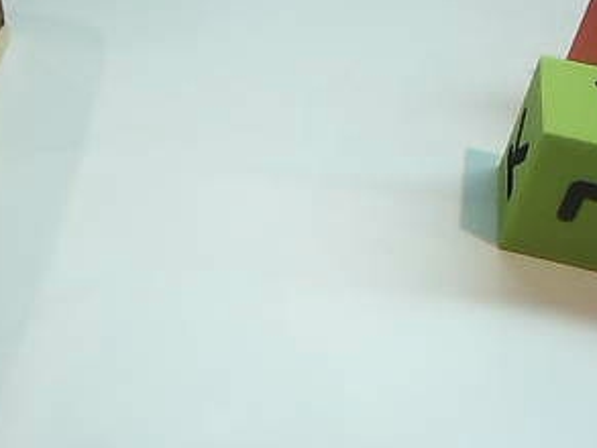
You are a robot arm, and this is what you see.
If I'm looking through this camera, how far away is point <392, 76> (centimeters)? Number only.
Answer: 40.3
Point to a wide white table, then give the depth in centimeters. If it isn't there, say "None".
Answer: <251, 298>, 28.8 centimeters
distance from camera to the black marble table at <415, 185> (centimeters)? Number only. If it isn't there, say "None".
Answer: None
is point <565, 322> further away than 20 centimeters from cam
Answer: yes
